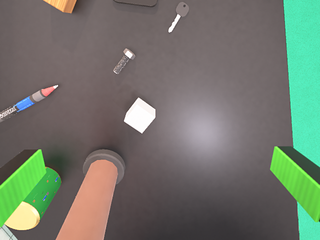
Say whether the can at 35,202 is located less than 76 cm from the camera that shot this. Yes or no?
Answer:
Yes.
In terms of depth, which comes first from the camera: the surface at 243,111 or the surface at 54,39?
Answer:
surface at 54,39
what depth is the surface at 236,1 at
In cm, please. Digits only.
Answer:
36.1
The bolt at 124,60 — depth, in cm? Digits only.
Answer:
38.2
How far from the camera would you say the marker at 25,103 is, in cm? Digits only.
Answer:
40.7
